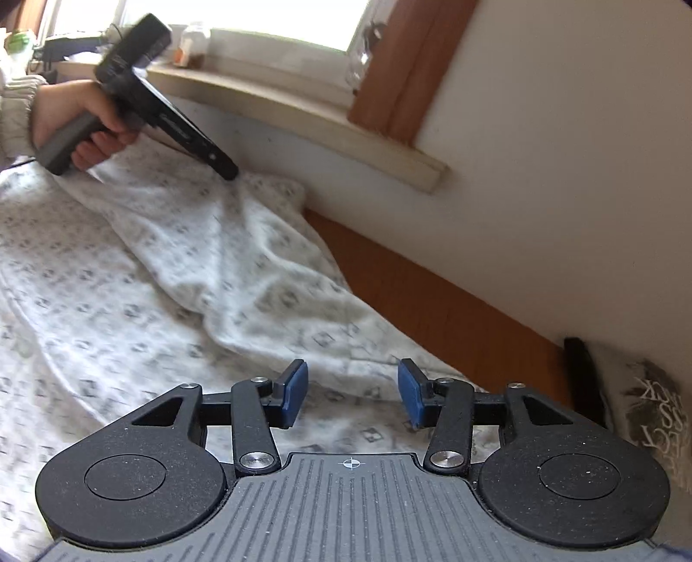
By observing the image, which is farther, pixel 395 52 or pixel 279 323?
pixel 395 52

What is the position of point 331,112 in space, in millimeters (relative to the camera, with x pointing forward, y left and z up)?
(315, 25, 186)

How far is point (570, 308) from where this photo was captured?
1.071ft

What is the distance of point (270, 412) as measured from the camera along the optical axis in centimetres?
8.7

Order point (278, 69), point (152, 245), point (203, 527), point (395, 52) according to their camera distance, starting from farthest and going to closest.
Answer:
point (278, 69), point (395, 52), point (152, 245), point (203, 527)

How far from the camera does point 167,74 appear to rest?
291 millimetres

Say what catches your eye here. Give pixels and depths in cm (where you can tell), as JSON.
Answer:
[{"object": "dark printed cushion", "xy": [648, 403]}, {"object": "white garment", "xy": [173, 281], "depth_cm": 19.1}]

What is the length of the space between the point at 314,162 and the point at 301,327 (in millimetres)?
225

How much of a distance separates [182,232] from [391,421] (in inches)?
8.34

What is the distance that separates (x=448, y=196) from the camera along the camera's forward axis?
312mm

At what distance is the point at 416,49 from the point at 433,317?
10.28 inches

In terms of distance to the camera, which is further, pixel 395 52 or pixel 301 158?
pixel 301 158

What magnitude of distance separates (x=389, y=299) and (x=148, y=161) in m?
0.329

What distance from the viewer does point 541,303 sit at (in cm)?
33.6

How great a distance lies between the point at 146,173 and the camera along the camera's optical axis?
0.294 m

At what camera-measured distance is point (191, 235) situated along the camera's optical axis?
0.236 metres

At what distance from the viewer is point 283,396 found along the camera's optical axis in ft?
0.304

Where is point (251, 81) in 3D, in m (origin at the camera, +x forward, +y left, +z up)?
(0.371, 0.144, 0.283)
